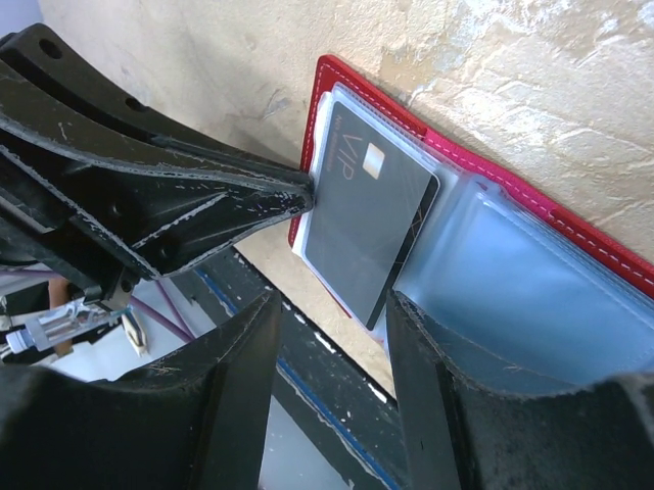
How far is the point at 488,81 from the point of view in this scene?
110mm

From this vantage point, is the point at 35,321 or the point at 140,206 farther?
the point at 35,321

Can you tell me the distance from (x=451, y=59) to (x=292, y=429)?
294 millimetres

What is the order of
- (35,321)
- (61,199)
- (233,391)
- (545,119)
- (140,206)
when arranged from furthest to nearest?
(35,321) > (140,206) > (61,199) > (545,119) > (233,391)

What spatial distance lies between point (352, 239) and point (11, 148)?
12.4 cm

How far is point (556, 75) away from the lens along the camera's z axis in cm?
9.8

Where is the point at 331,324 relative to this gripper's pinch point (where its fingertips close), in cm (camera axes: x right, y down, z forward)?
(-0.1, 2.3, 7.7)

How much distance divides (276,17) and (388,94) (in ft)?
0.22

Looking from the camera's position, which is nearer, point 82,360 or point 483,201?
point 483,201

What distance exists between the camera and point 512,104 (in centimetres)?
10.8

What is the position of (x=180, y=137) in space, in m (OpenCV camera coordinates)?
(-0.063, -0.047, 0.163)

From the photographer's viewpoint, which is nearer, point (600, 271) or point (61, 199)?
point (600, 271)

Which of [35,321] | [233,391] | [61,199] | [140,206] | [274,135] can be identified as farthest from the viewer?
[35,321]

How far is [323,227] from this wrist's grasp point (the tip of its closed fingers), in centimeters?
4.5

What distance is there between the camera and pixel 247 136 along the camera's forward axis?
0.22 meters

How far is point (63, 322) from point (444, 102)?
0.73m

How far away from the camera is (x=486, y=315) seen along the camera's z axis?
0.13 meters

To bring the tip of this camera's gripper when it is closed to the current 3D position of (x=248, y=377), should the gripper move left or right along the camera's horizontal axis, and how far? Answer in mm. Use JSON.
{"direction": "left", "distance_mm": 19}

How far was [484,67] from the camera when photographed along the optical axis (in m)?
0.11

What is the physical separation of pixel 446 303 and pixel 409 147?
0.05 meters

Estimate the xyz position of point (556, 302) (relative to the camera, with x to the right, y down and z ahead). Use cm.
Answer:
(5.9, 1.4, 10.7)

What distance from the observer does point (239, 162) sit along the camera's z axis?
0.17 m

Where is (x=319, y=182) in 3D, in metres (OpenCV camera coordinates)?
(-0.007, -0.030, 0.174)

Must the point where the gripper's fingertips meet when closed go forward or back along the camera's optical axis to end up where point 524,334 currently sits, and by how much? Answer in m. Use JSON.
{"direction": "back", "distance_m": 0.032}

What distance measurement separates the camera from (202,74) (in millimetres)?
232

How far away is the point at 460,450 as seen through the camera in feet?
0.21

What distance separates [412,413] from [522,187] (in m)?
0.07
